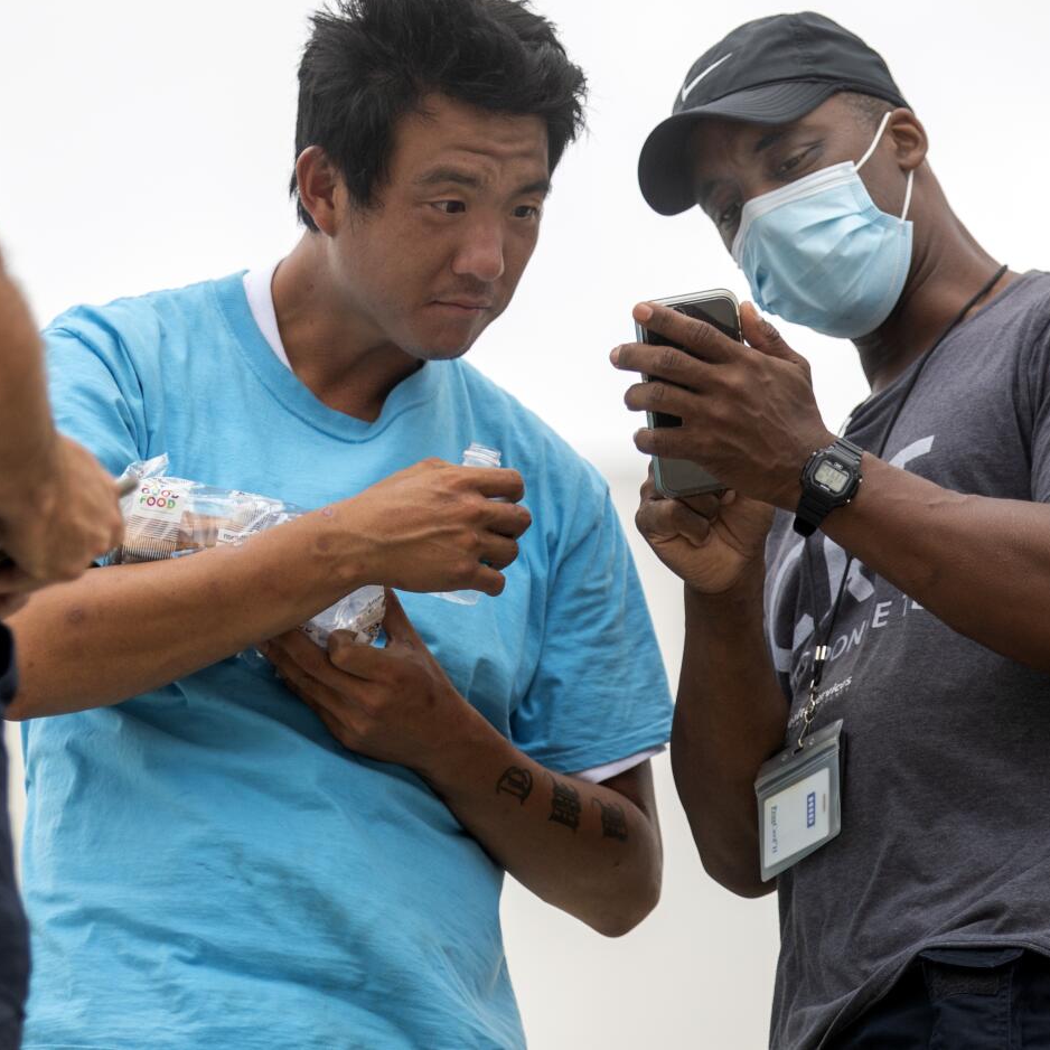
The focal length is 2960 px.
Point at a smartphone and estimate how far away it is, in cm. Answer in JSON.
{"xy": [684, 468], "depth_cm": 188.8}
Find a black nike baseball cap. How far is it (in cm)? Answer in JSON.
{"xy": [756, 92], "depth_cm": 202.4}
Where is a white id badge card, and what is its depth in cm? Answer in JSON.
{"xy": [798, 799], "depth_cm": 185.3}
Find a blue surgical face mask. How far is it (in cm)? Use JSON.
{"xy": [825, 251], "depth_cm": 196.5}
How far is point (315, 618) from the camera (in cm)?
177.2
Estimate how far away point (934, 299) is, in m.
1.976
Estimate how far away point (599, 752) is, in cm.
188.7
